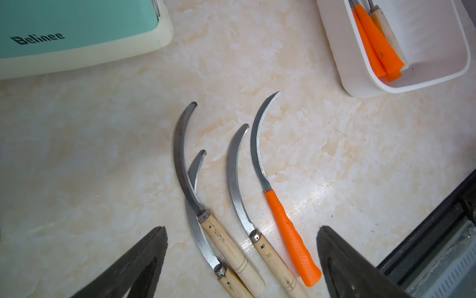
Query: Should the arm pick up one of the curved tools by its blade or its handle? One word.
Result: Handle
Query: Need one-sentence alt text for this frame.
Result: Curved blades with wooden and orange handles lie on a beige surface near a white bin and a mint-green object.
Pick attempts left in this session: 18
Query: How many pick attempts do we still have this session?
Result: 18 pick attempts
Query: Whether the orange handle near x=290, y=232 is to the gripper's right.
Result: Yep
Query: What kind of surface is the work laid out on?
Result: It's a smooth, light beige surface with a faint mottled pattern.
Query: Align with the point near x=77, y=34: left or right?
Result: left
